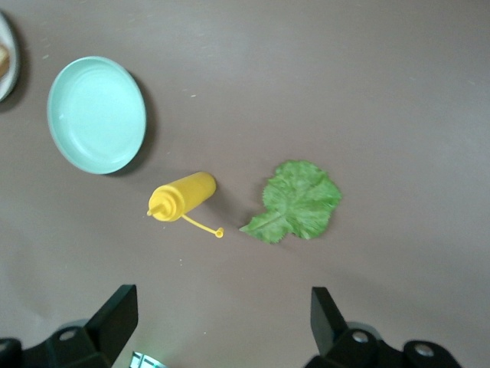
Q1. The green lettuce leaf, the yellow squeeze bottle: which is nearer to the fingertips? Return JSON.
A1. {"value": "yellow squeeze bottle"}

